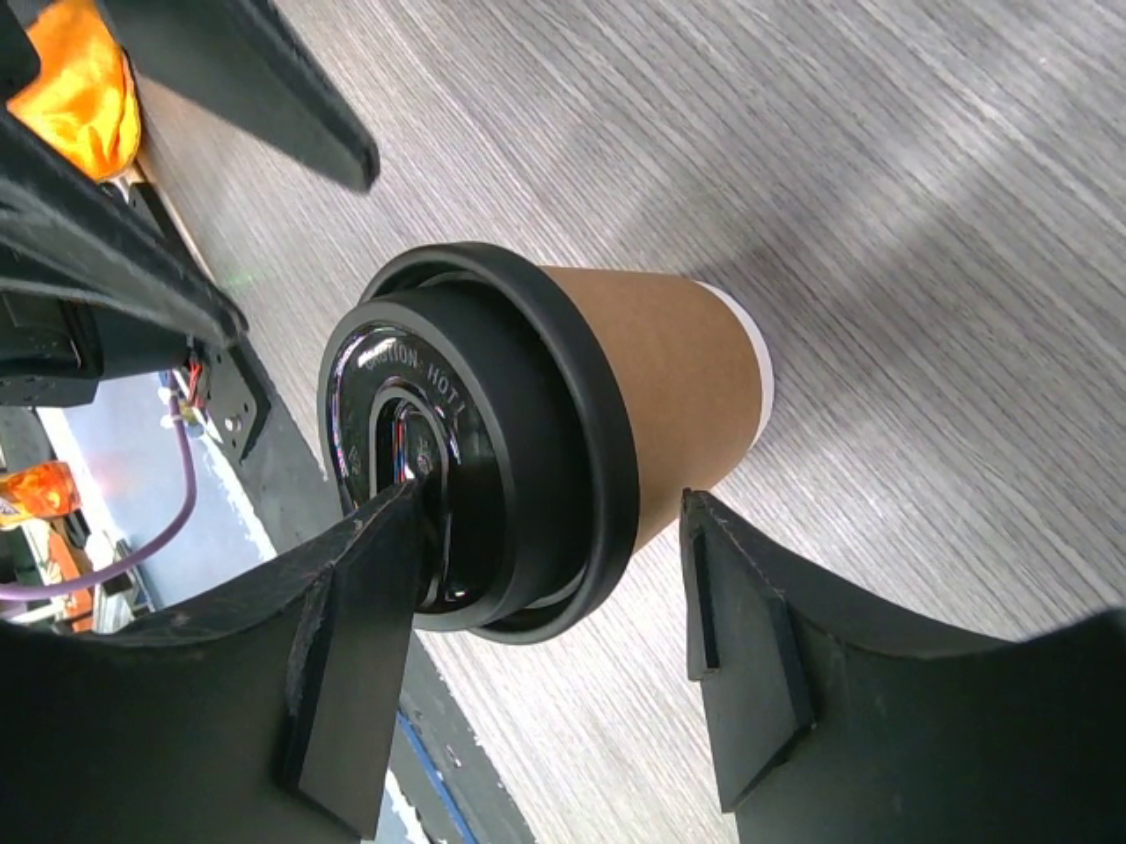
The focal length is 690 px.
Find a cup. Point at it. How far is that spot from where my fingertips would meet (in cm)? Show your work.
Where the fingertips would meet: at (552, 504), depth ≈ 14.9 cm
Cup: at (556, 400), depth ≈ 12.4 cm
Forward = object depth − fingertip depth = 12.4 − 14.9 = -2.5 cm
Right of the fingertips ≈ 0.1 cm
Down from the fingertips ≈ -2.2 cm
Total distance = √(forward² + right² + down²) = √((-2.5)² + 0.1² + (-2.2)²) = 3.3 cm
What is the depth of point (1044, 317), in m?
0.149
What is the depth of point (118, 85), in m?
0.446
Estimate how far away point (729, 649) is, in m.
0.104
